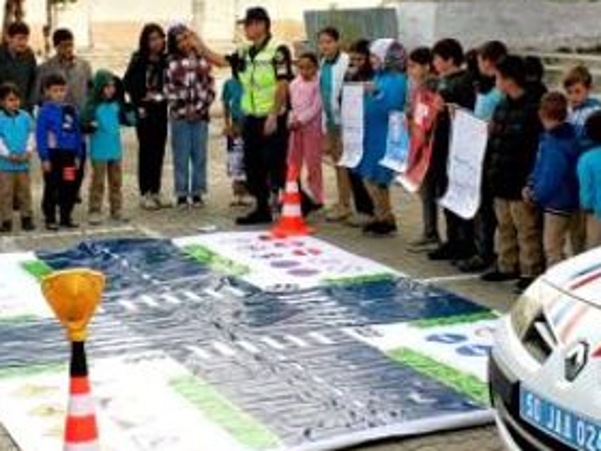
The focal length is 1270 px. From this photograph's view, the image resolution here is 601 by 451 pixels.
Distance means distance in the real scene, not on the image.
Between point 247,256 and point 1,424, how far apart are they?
13.4ft

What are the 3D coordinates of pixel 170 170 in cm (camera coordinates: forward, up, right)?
(1568, 68, -160)

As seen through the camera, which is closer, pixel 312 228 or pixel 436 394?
pixel 436 394

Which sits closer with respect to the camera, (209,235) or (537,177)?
(537,177)

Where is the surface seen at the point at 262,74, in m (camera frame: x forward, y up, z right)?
(12.07, 1.45, -0.36)

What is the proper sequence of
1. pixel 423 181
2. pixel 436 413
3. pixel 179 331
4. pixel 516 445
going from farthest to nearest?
pixel 423 181 → pixel 179 331 → pixel 436 413 → pixel 516 445

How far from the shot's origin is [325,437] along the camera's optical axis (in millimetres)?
6156

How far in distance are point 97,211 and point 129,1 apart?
28.9 m

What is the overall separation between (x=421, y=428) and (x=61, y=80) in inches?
256

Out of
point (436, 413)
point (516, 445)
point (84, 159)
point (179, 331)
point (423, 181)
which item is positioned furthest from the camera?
point (84, 159)

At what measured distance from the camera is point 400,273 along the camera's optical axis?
31.9 ft

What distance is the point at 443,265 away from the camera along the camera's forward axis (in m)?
10.1

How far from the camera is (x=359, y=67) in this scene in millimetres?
11598

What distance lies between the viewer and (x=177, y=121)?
41.1 feet

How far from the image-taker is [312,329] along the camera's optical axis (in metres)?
8.08

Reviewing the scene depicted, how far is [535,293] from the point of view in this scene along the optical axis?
16.9 ft

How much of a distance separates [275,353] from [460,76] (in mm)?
3760

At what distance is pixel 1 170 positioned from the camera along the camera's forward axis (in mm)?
11642

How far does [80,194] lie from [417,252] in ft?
14.0

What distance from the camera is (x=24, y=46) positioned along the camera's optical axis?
12.5 metres

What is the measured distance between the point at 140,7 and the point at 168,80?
28870 millimetres

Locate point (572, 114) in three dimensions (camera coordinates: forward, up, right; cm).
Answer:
(879, 77, 188)

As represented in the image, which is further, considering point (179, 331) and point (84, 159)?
point (84, 159)
